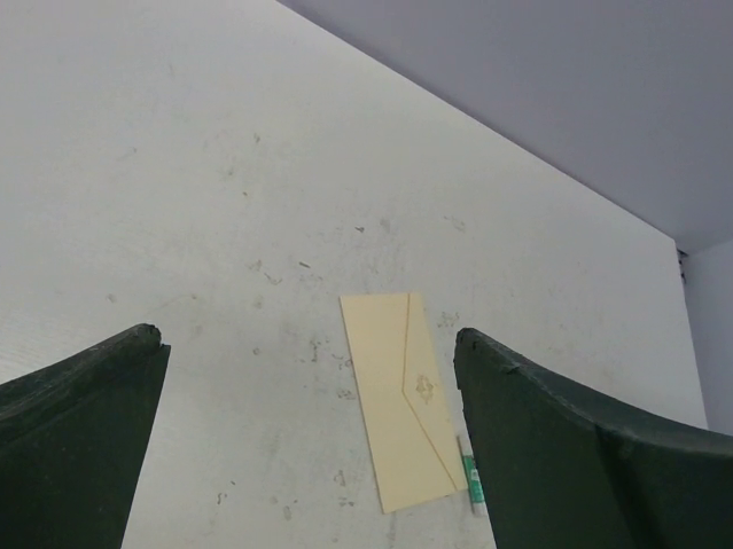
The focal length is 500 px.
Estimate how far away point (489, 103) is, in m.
0.731
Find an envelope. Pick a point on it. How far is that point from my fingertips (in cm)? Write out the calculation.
Where the fingertips would meet: pixel (307, 337), depth ≈ 14.9 cm
Envelope: pixel (416, 457), depth ≈ 50.8 cm
Ahead = object depth − fingertip depth = 50.8 − 14.9 = 35.9 cm
Right of the fingertips ≈ 10.0 cm
Down from the fingertips ≈ 16.5 cm
Distance = √(ahead² + right² + down²) = √(35.9² + 10.0² + 16.5²) = 40.8 cm
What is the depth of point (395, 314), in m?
0.560
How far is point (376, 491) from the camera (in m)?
0.477
